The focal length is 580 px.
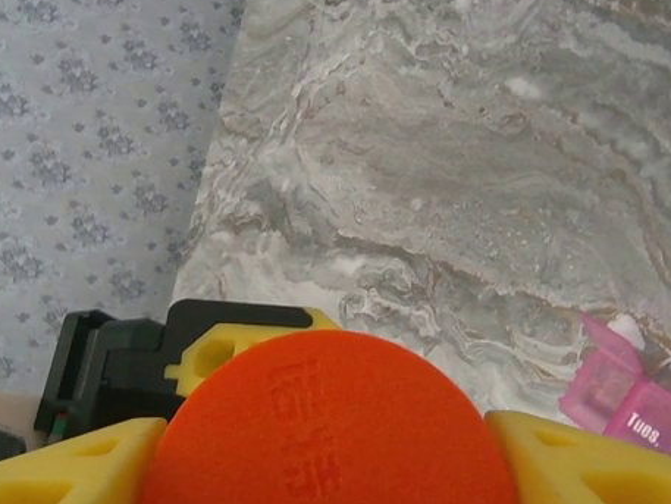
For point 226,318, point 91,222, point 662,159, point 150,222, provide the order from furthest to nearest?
point 150,222 → point 91,222 → point 662,159 → point 226,318

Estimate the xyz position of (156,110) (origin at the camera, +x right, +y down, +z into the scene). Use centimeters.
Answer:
(-23.6, -18.6, 74.1)

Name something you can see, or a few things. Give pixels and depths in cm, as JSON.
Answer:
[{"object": "cap", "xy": [326, 460], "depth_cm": 7.9}]

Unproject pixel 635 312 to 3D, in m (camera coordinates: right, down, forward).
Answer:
(0.163, 0.033, 0.316)

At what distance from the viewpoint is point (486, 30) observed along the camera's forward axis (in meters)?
0.435

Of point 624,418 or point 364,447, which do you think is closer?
point 364,447

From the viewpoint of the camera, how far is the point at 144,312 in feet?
2.469

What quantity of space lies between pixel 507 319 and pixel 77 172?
54.3 cm

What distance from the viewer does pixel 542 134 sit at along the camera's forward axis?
15.01 inches

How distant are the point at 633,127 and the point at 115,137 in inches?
23.21

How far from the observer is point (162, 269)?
2.504 ft

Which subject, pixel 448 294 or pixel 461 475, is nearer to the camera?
pixel 461 475

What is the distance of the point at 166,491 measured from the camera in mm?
76

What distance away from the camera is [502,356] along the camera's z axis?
0.367 m

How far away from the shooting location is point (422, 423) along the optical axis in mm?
80

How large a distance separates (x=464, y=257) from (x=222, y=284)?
30.8 centimetres

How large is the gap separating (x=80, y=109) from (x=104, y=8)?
132 mm

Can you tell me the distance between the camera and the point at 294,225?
21.86 inches
